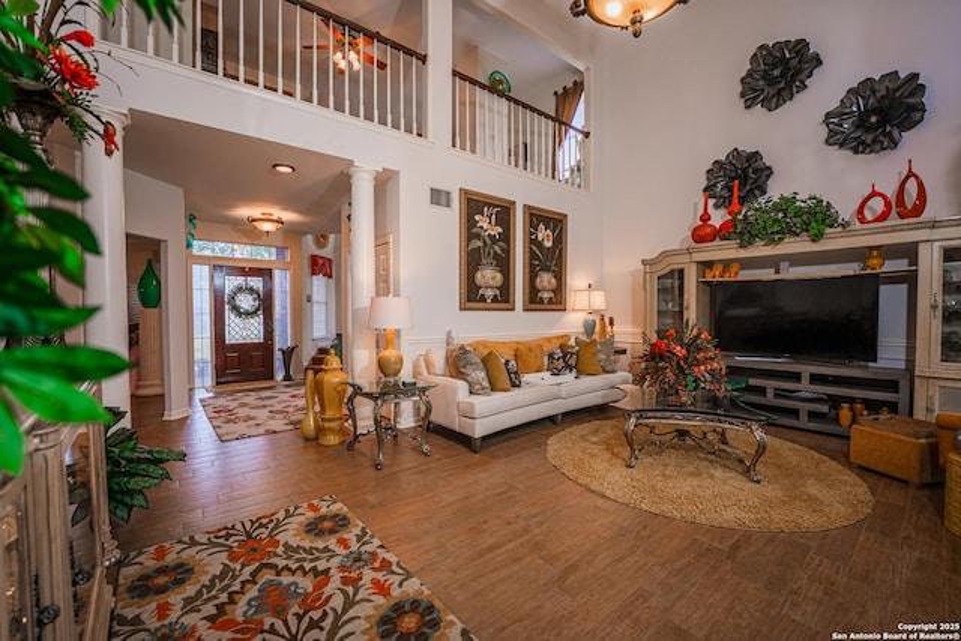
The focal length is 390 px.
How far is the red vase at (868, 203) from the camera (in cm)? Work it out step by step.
Endpoints: (883, 192), (861, 224)
True size: about 35.2 cm
Apparent size = sqrt((883 - 861)^2 + (224 - 192)^2) = 39 px
Distance from the camera = focal length * true size / apparent size = 390 * 35.2 / 39 = 352.0 cm
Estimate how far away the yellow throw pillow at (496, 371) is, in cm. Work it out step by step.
Endpoints: (489, 350), (503, 391)
True size: about 39.6 cm
Apparent size = sqrt((503 - 489)^2 + (391 - 350)^2) = 43 px
Distance from the camera = focal length * true size / apparent size = 390 * 39.6 / 43 = 359.2 cm
